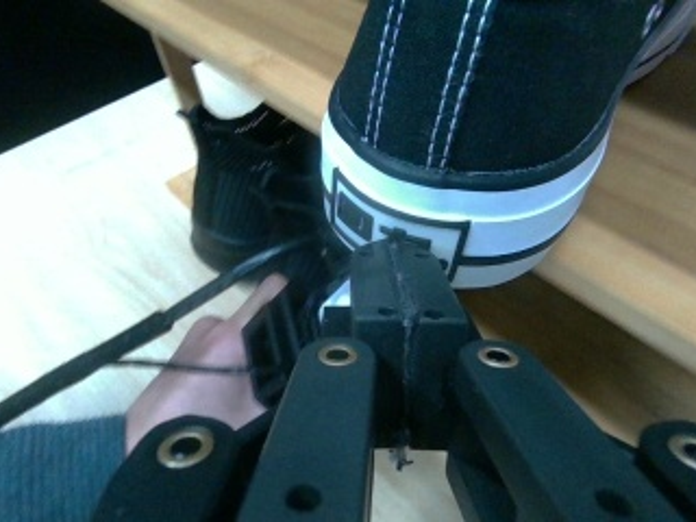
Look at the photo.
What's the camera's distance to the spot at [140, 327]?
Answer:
20.8 cm
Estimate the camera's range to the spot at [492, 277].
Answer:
14.0 cm
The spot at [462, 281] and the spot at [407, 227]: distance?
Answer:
2.4 cm
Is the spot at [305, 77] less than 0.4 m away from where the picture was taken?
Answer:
Yes
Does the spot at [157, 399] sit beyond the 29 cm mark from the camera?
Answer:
No
